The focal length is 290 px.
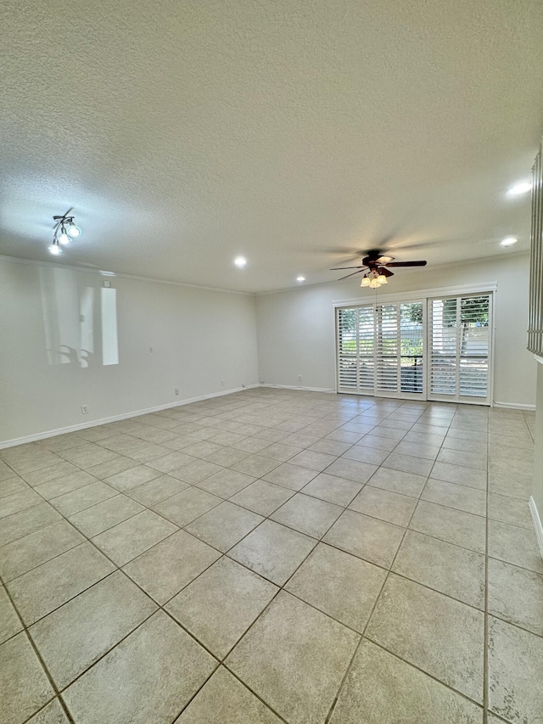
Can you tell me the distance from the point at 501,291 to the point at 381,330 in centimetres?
198

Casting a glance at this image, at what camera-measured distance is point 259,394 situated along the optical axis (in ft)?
22.9

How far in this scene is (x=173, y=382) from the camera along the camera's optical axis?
237 inches

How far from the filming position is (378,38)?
119cm

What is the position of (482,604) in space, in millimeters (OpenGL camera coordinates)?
(1038, -1194, -1418)

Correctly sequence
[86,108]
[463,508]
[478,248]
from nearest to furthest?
[86,108] < [463,508] < [478,248]

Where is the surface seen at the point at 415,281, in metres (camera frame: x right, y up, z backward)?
(2.74, 1.54, -5.49)

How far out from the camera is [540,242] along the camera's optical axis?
1847mm

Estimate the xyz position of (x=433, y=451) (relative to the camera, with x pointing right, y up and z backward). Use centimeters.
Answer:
(182, -100, -325)

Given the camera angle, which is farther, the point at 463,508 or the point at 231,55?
the point at 463,508

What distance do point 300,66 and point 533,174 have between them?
1.98 metres

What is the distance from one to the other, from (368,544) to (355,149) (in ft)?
8.42

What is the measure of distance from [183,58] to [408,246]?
11.9 ft

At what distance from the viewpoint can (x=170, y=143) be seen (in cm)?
178

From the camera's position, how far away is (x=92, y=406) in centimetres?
479

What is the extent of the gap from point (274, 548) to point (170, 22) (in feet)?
8.63

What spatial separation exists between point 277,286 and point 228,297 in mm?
1249

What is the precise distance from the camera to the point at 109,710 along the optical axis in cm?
105

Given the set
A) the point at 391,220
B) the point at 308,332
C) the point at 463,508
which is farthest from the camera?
the point at 308,332

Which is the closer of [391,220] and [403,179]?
[403,179]

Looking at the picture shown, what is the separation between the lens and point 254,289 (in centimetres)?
702

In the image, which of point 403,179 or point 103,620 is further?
point 403,179

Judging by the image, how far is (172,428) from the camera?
14.9ft
